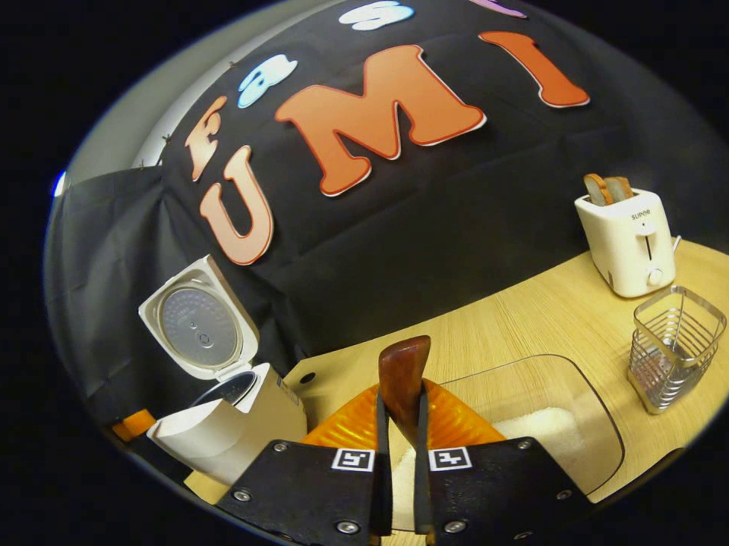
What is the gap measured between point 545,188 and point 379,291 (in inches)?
16.41

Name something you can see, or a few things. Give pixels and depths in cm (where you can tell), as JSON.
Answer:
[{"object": "rice cooker", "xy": [230, 432]}, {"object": "wooden spoon", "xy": [403, 379], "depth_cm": 10.1}, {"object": "wooden table", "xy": [519, 318], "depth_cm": 33.5}, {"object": "wire chopstick holder", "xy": [674, 349]}, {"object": "white toaster", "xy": [629, 239]}]

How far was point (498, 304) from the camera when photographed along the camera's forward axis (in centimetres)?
41.4

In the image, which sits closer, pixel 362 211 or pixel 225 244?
pixel 362 211

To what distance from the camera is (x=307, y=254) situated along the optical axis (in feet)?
1.685

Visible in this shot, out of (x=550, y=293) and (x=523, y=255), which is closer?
(x=550, y=293)

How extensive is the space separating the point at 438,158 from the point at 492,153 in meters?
0.098

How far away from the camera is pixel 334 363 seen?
555mm

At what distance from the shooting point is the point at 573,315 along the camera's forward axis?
0.252 meters

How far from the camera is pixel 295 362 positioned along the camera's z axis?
0.696 metres

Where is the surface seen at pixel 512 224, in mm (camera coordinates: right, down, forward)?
(271, -106, 379)

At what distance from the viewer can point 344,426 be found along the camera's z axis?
0.279 feet

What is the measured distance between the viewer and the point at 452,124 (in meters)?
0.320

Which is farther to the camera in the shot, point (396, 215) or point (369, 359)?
point (369, 359)

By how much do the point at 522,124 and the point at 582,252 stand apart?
1.064 ft

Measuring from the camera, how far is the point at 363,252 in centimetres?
48.0

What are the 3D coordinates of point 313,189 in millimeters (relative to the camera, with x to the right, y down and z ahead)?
(-104, -184, 444)

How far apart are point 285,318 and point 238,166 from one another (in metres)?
0.469
